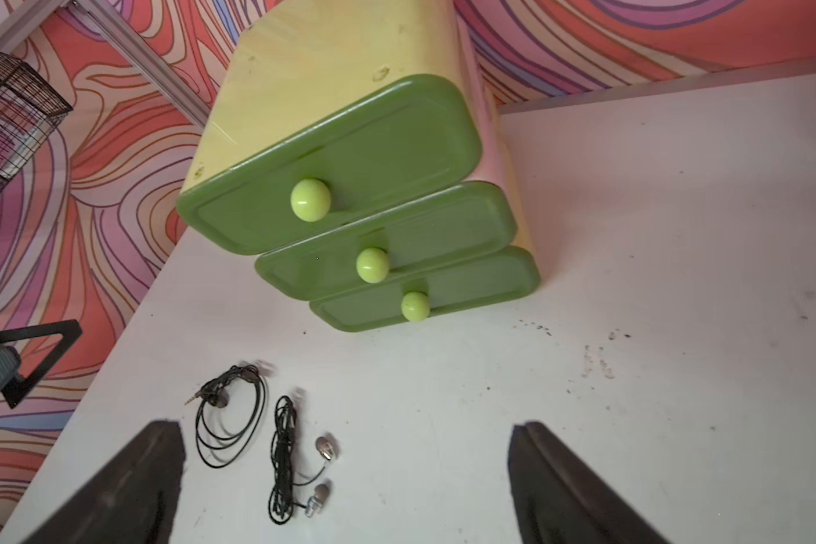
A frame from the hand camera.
- Which way, left or right, should the top drawer at [342, 105] be dragged across the image to reach the green drawer at [497, 277]?
= right
- Quick question: up or down in the image to get the gripper closer to the top drawer at [342, 105]?
= up
- Taking the green drawer at [497, 277] as the starting point, is the top drawer at [342, 105] up or down in the frame?
= up
- When the top drawer at [342, 105] is the comparison point, does the green drawer at [497, 277] sit farther from the camera or closer to it?
= farther
